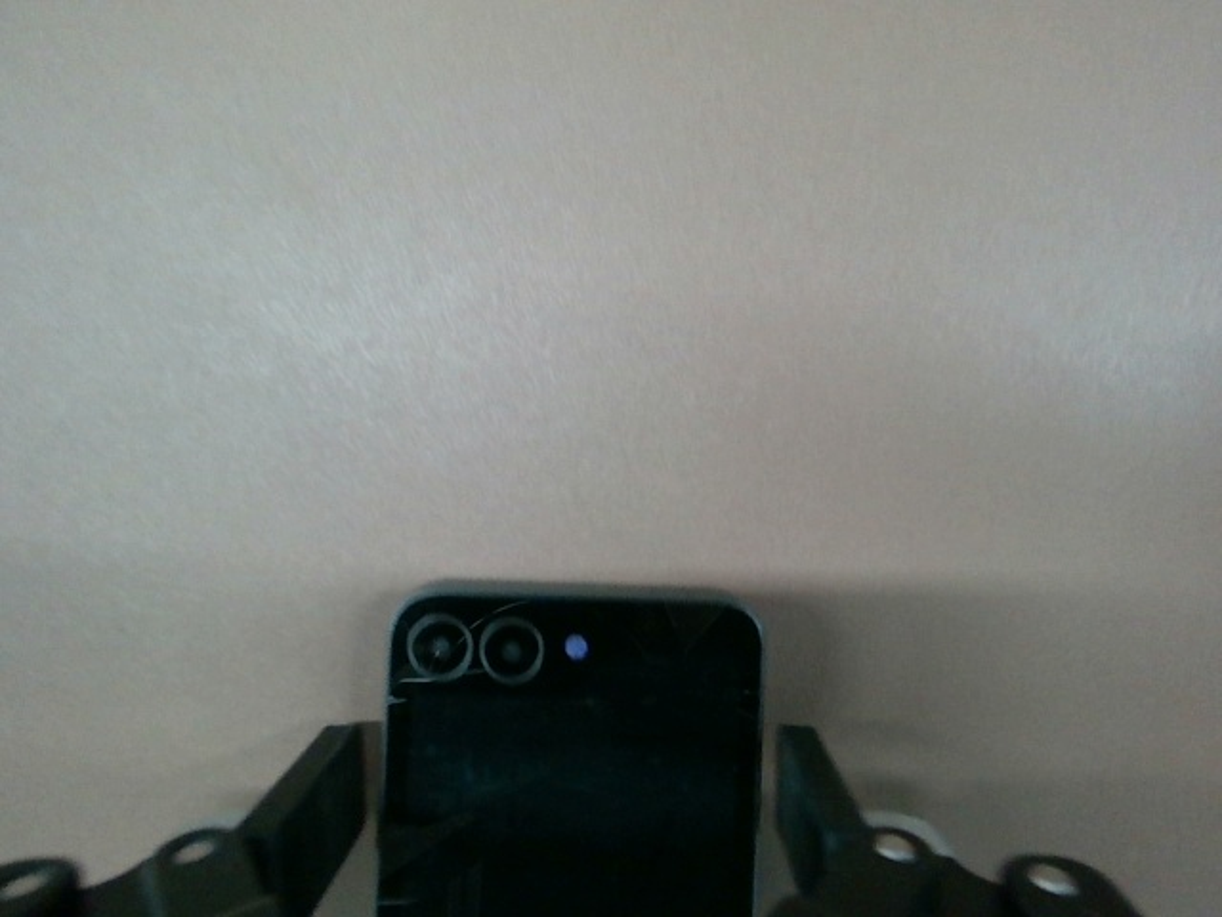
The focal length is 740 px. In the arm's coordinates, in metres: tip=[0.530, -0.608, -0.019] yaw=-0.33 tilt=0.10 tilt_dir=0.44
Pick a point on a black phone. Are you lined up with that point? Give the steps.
Black phone: pixel (571, 755)
Where the gripper would land: (570, 746)
Error right in the picture ≈ 0.001 m
Error up in the picture ≈ 0.008 m
Picture right, in the arm's axes = (cos(yaw), sin(yaw)) = (cos(-0.33), sin(-0.33)) = (0.946, -0.324)
Picture up, in the arm's axes = (-sin(yaw), cos(yaw)) = (0.324, 0.946)
Move = error right * picture right + error up * picture up = 0.001 * (0.946, -0.324) + 0.008 * (0.324, 0.946) = (0.004, 0.007) m
Goal = tip + move = (0.530, -0.608) + (0.004, 0.007) = (0.534, -0.601) m
Distance to move = sqrt(0.004^2 + 0.007^2) = 0.008 m
Lined up (within 0.02 m)? 0.008 < 0.02, so yes
